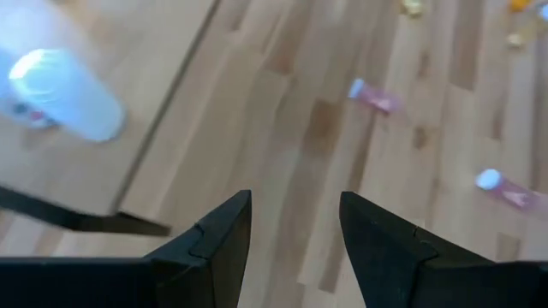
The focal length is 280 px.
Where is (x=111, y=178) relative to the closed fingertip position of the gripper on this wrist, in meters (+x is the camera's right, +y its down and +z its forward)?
(-0.121, -0.004, 0.076)

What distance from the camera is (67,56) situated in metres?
0.14

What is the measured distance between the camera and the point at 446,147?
375mm

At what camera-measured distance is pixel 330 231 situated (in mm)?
335

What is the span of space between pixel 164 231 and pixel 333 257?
0.644 feet

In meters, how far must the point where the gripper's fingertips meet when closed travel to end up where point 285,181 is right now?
0.24

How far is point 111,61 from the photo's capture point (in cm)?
21.1

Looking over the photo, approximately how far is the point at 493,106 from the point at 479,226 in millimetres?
179

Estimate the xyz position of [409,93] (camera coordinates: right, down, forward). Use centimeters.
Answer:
(19.2, -9.0, 39.5)

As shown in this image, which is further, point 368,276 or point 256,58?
point 256,58

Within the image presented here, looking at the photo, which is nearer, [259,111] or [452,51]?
[259,111]

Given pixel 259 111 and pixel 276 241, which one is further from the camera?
pixel 259 111

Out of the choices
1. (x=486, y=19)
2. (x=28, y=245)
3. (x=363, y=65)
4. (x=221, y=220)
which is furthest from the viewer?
(x=486, y=19)

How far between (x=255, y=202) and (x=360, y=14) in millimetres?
332

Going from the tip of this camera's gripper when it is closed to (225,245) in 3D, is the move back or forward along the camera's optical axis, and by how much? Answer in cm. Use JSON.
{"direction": "back", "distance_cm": 4.2}

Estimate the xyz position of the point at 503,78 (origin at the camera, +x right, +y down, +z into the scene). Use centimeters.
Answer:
(34.4, -11.8, 41.5)

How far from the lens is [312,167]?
1.164 ft

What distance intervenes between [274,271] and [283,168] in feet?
0.40

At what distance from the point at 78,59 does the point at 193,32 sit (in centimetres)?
8.9

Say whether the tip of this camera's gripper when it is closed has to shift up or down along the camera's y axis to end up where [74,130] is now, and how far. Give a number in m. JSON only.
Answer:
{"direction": "up", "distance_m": 0.036}

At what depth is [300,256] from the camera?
12.79 inches

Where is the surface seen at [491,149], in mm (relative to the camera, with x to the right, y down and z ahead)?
(299, -10, 380)

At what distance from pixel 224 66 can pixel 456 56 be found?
1.150ft

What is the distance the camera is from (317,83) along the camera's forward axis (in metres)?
0.39

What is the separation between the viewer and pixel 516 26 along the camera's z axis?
44.5 cm

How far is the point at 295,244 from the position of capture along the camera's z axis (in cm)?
32.8

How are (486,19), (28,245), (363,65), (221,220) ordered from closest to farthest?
(221,220)
(28,245)
(363,65)
(486,19)
